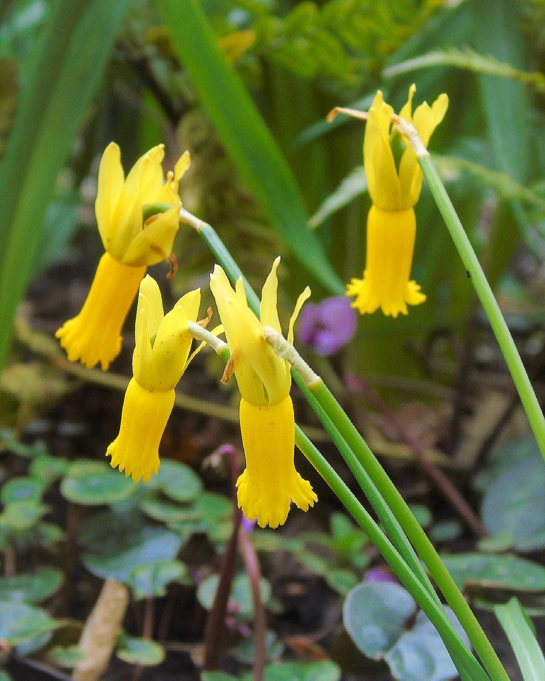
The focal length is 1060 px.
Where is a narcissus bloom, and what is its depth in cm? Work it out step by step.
Pixel: (263, 402)
Endpoints: (240, 280), (277, 525)
Size in the image = √((277 − 240)² + (525 − 280)²) = 248 px
Physical size ≈ 4.1 cm
Depth = focal length × physical size ÷ size in the image = 1060 × 4.1 ÷ 248 = 17.5 cm
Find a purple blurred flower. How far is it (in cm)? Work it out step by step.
Pixel: (327, 324)
Endpoints: (305, 344), (349, 306)
Size in the image = √((349 − 305)² + (344 − 306)²) = 58 px
Physical size ≈ 1.7 cm
Depth = focal length × physical size ÷ size in the image = 1060 × 1.7 ÷ 58 = 31.1 cm
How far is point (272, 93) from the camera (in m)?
0.400
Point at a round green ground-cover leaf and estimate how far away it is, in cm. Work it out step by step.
Pixel: (132, 551)
Endpoints: (86, 566), (180, 537)
Size in the image = √((180 − 86)² + (566 − 537)²) = 98 px
Physical size ≈ 2.4 cm
Depth = focal length × physical size ÷ size in the image = 1060 × 2.4 ÷ 98 = 26.0 cm
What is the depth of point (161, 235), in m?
0.203
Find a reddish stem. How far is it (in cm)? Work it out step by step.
Pixel: (225, 577)
Endpoints: (213, 669), (235, 450)
Size in the image = √((235 − 213)² + (669 − 450)²) = 220 px
Physical size ≈ 4.9 cm
Depth = focal length × physical size ÷ size in the image = 1060 × 4.9 ÷ 220 = 23.6 cm
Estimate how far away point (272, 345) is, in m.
0.172
